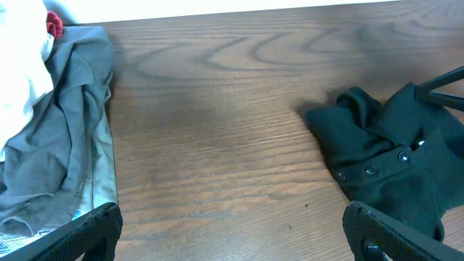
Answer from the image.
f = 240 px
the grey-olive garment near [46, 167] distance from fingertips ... 20.9 centimeters
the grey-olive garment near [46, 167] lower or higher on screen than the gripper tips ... higher
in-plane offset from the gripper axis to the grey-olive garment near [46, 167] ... 17.2 centimeters to the left; 5.3 centimeters down
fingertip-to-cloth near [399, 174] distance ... 30.8 centimeters
